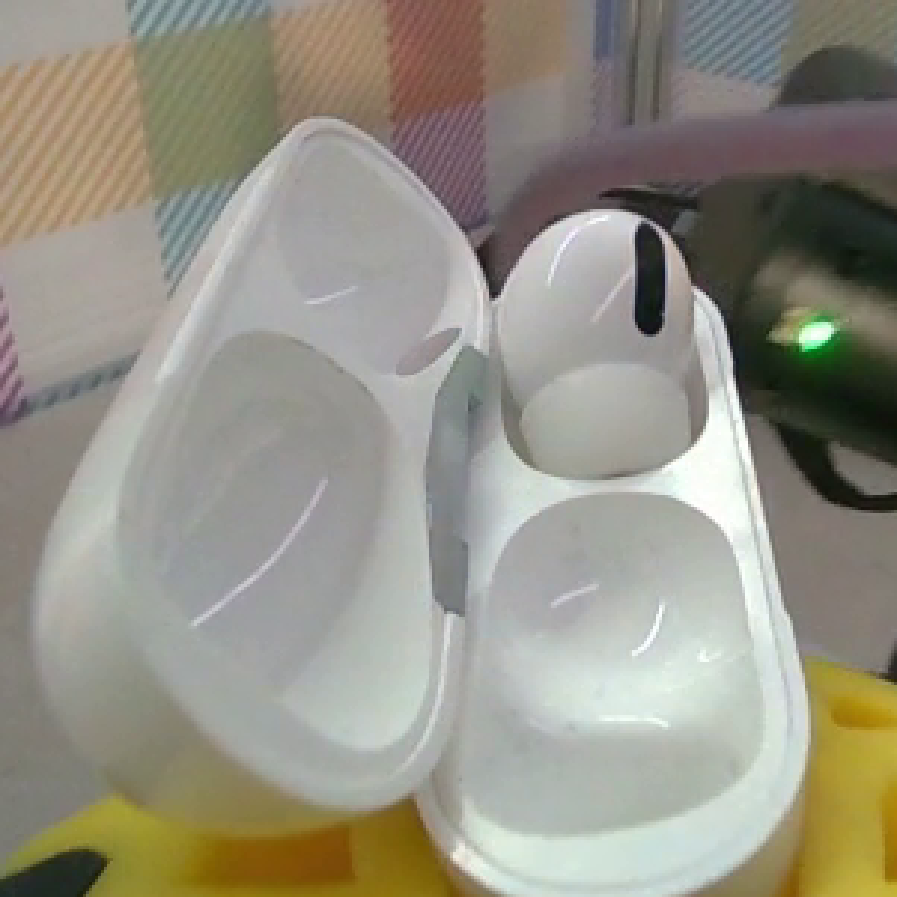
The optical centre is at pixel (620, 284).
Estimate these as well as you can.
Hey, could you tell me where the lid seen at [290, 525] sits relative to the gripper camera? Give me x, y, z in inches, with the axes defined as x forward, y left, z up. -> 2.4, 0.7, -0.5
Give three numbers, x, y, z, in inches: the position of the white earbud relative to the camera, with axes x forward, y left, z up. -> 3.3, 0.1, -0.1
